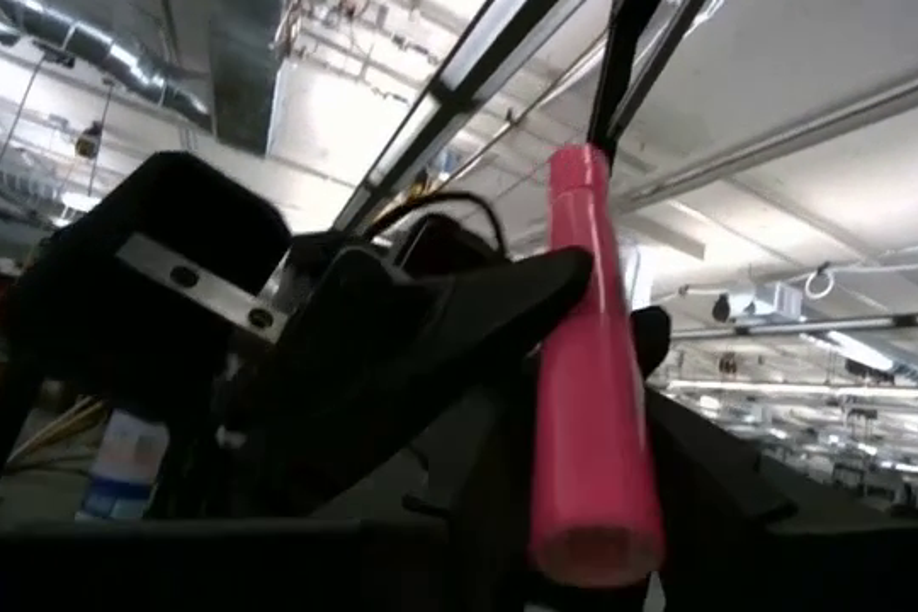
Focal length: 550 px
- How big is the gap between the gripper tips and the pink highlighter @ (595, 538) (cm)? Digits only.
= 4.2
